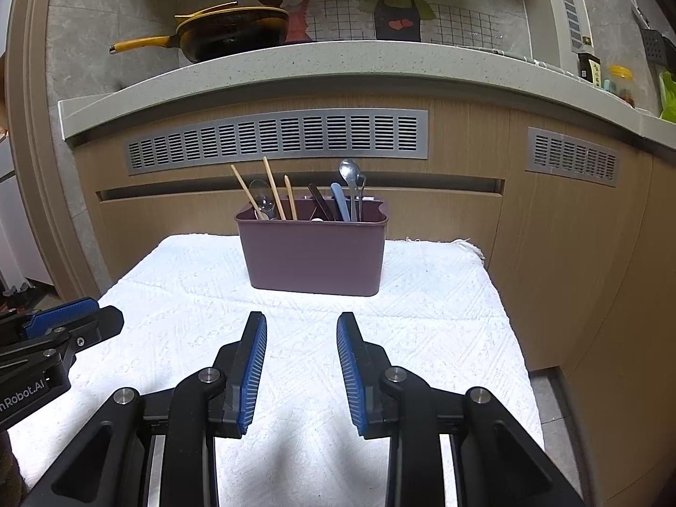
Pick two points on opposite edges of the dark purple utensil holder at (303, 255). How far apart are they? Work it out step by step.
Physical size ≈ 17.7 cm
Opposite edges: (241, 245), (383, 248)
Apparent size = √((383 − 241)² + (248 − 245)²) = 142 px
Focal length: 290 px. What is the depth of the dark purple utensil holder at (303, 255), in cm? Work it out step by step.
Depth = focal length × physical size ÷ apparent size = 290 × 17.7 ÷ 142 = 36.1 cm
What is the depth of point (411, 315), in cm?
31.7
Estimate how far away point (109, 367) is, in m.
0.263
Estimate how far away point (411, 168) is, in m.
0.430
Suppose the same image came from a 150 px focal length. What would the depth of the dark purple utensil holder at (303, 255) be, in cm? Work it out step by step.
Depth = focal length × physical size ÷ apparent size = 150 × 17.7 ÷ 142 = 18.7 cm
